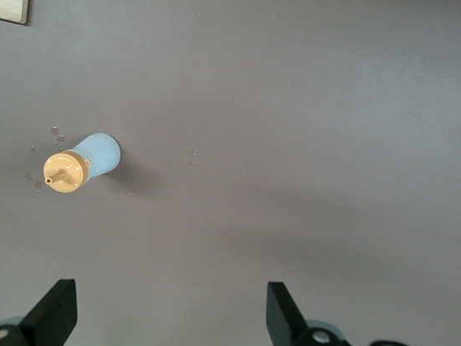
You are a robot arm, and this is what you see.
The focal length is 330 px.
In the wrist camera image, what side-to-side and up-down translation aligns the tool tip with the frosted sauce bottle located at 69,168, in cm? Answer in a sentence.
The planar move that aligns the end effector with the frosted sauce bottle located at 69,168 is 14.9 centimeters to the left and 3.1 centimeters up.
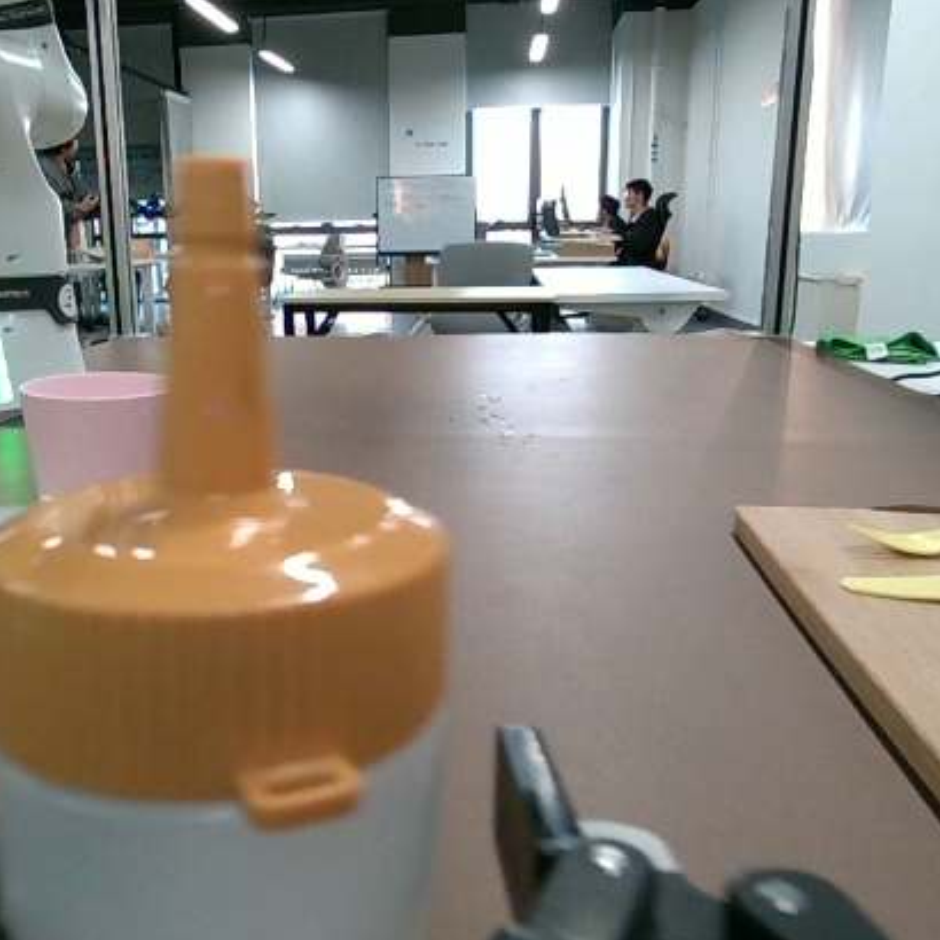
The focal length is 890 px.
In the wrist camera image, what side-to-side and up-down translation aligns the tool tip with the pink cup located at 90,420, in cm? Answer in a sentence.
The planar move that aligns the end effector with the pink cup located at 90,420 is 11.0 centimeters to the left and 4.0 centimeters up.
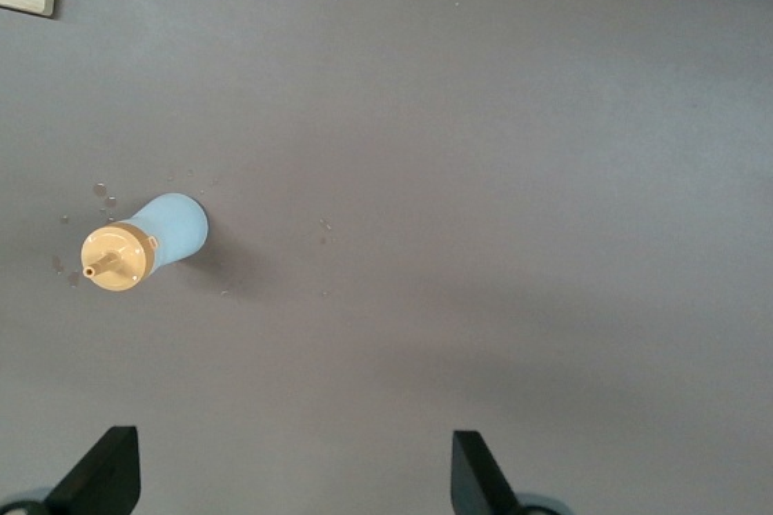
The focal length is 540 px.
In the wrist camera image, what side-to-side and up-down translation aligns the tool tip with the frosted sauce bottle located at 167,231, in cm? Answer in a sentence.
The planar move that aligns the end effector with the frosted sauce bottle located at 167,231 is 13.5 centimeters to the left and 3.7 centimeters up.
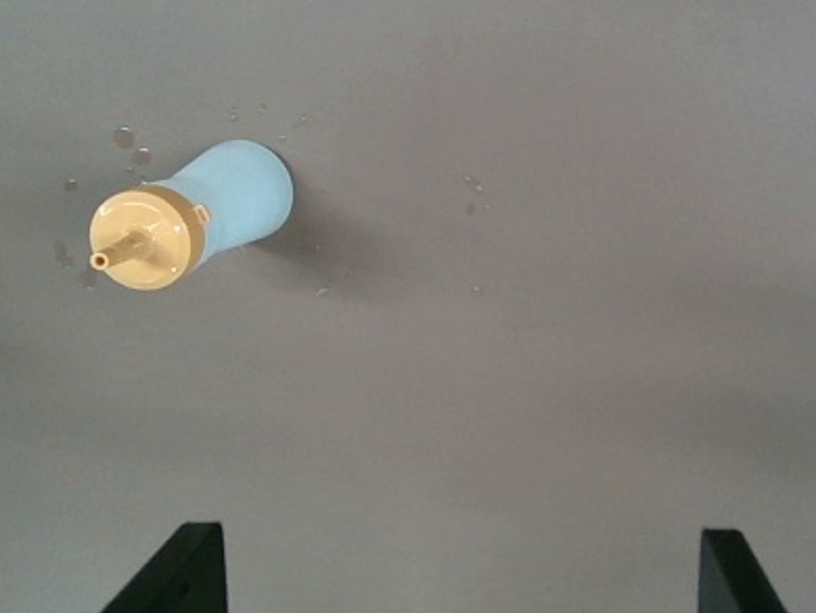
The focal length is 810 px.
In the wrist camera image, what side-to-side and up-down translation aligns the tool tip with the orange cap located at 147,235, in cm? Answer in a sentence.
The planar move that aligns the end effector with the orange cap located at 147,235 is 17.8 centimeters to the left and 3.9 centimeters up.
